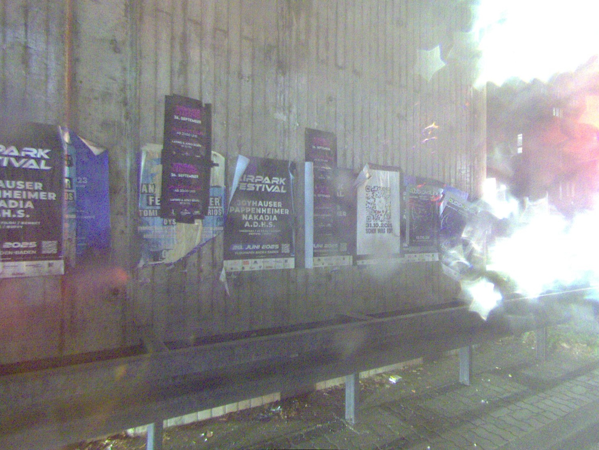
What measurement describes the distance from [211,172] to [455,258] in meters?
2.68

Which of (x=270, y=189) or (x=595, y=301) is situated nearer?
(x=270, y=189)

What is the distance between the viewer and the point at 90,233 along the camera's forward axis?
2.31 meters

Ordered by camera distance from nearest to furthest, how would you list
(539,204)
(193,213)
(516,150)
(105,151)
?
(105,151) → (193,213) → (539,204) → (516,150)

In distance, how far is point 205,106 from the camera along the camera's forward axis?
2653mm

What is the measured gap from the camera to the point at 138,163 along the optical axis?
2433 mm

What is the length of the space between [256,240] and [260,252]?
0.32 feet

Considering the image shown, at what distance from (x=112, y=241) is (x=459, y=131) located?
367 cm

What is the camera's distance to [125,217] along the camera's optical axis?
2.36m

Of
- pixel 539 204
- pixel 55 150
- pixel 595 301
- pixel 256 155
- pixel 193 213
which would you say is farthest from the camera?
pixel 539 204

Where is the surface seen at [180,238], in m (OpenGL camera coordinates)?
(-0.82, -0.09, -2.55)

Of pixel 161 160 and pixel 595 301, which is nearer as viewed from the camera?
pixel 161 160

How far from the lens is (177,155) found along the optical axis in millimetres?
2530

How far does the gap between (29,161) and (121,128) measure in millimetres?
540

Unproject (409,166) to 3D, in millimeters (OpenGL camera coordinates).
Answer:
(1121, 572, -3737)

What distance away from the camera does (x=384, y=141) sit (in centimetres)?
357

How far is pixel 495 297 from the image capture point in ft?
23.0

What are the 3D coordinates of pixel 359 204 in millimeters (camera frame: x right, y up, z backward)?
(557, 184, -3418)

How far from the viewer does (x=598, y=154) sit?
170ft

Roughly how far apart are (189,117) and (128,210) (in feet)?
2.39

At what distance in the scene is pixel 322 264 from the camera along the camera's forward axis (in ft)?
10.4

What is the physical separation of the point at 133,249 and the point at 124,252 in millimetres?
62

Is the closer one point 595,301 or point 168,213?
point 168,213
